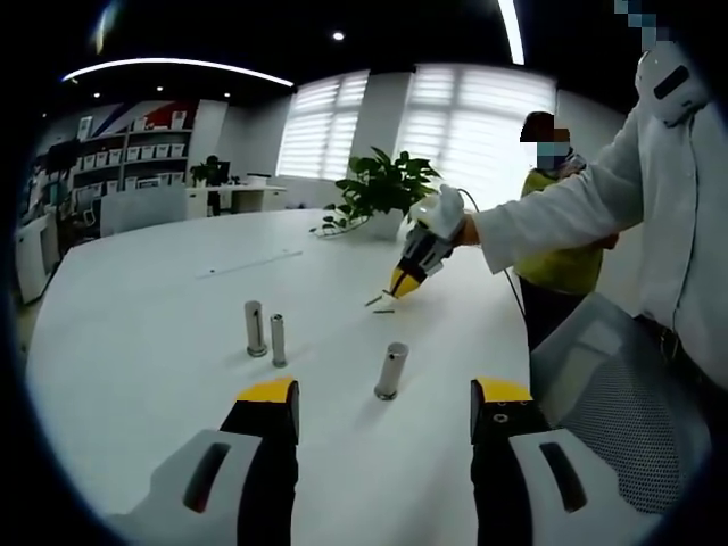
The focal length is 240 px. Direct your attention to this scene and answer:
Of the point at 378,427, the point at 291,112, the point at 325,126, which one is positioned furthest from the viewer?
the point at 291,112

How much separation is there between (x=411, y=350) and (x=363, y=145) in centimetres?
299.7

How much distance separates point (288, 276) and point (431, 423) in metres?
0.379

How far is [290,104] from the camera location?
3.292m

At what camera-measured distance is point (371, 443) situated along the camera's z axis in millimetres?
175

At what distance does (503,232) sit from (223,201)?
173.33 inches

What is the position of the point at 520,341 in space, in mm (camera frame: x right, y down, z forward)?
(257, 120, 379)

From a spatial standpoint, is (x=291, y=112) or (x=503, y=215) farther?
(x=291, y=112)

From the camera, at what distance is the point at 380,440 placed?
0.588 ft

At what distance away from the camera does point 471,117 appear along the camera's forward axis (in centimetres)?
199.4

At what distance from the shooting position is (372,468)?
0.151 meters

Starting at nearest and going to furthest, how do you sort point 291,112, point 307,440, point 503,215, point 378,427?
point 307,440
point 378,427
point 503,215
point 291,112

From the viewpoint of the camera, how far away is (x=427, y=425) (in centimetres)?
20.2

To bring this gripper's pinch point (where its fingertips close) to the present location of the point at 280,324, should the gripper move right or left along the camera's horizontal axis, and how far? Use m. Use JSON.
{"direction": "left", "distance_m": 0.105}

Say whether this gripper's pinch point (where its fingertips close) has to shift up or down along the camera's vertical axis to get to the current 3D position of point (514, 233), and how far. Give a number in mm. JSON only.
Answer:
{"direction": "up", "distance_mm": 133}

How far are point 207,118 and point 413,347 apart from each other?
18.758 ft

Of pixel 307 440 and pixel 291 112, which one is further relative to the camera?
pixel 291 112

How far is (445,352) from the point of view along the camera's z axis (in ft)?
1.064

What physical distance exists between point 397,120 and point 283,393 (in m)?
3.004

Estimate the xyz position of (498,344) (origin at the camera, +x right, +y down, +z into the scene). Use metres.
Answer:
(0.200, 0.114, 0.363)

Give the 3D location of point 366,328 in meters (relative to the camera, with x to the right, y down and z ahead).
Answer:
(-0.021, 0.076, 0.350)

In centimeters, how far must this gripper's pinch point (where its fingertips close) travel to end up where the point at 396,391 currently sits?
14.3

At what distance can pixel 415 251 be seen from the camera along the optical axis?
1.338 feet

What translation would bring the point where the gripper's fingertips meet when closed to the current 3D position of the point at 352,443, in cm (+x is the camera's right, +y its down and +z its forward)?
(-2.9, 8.6, 5.6)

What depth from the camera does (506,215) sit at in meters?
0.369

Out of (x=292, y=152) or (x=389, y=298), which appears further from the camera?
(x=292, y=152)

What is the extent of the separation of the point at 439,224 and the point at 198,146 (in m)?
5.421
